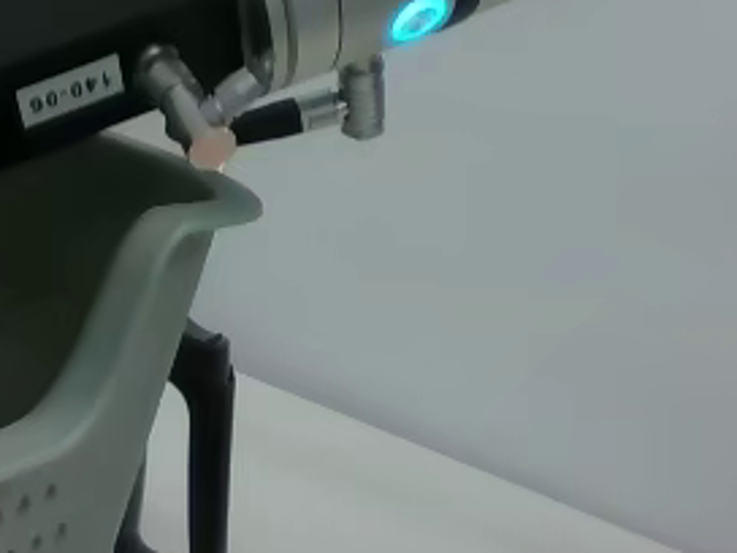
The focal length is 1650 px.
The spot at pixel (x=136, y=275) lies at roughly 11 inches from the camera.
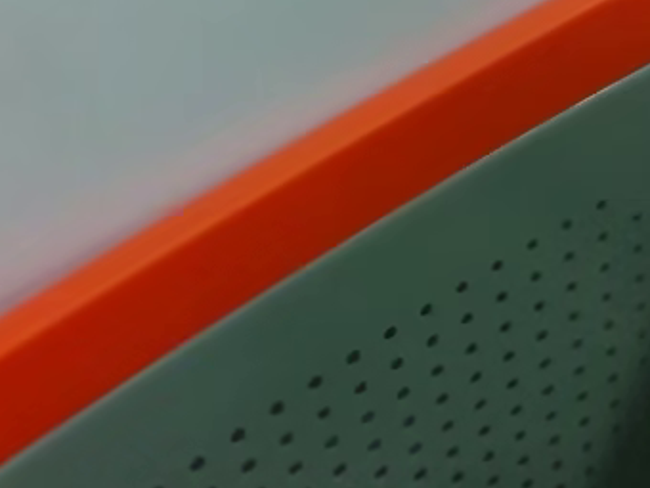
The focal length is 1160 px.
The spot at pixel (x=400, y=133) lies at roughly 9 inches from the camera.
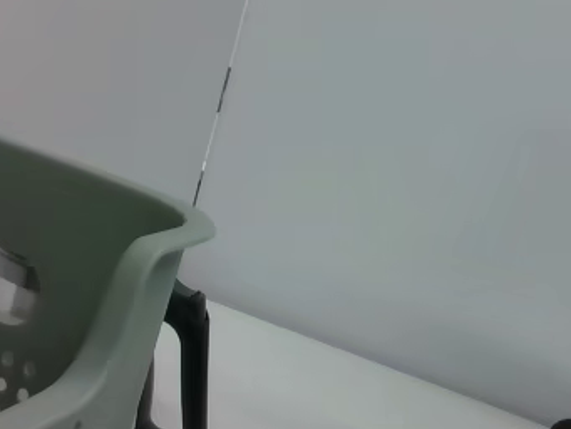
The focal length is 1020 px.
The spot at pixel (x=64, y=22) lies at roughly 25 inches from the camera.
